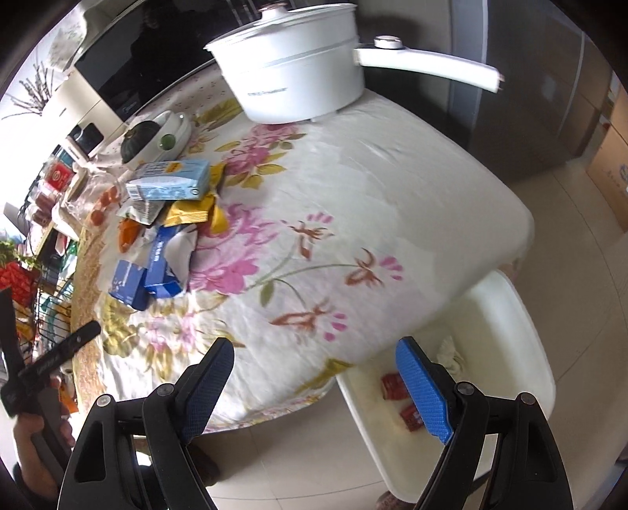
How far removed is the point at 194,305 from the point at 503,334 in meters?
0.385

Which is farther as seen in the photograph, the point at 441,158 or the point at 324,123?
the point at 324,123

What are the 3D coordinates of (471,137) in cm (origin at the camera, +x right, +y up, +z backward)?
(27.4, 24.3, -30.6)

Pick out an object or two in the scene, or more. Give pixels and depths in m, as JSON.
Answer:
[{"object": "white pot", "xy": [294, 74], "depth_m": 0.230}, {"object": "white bin", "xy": [510, 334], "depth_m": 0.225}]

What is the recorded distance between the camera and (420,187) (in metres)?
0.227

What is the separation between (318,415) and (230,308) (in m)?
0.353

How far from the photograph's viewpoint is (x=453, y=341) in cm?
39.1

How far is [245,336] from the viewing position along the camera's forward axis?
212 mm

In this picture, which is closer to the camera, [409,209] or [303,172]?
[409,209]

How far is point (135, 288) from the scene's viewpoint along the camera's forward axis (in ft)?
0.831

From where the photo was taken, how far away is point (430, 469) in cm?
34.1

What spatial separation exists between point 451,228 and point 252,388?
236 millimetres

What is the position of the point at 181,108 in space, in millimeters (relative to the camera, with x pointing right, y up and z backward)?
(-314, 392, -397)

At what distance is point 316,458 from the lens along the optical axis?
413 millimetres

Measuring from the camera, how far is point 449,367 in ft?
1.230

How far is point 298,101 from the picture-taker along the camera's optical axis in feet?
0.894

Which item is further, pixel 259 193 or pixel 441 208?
pixel 259 193

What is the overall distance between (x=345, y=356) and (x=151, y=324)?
9.63 inches
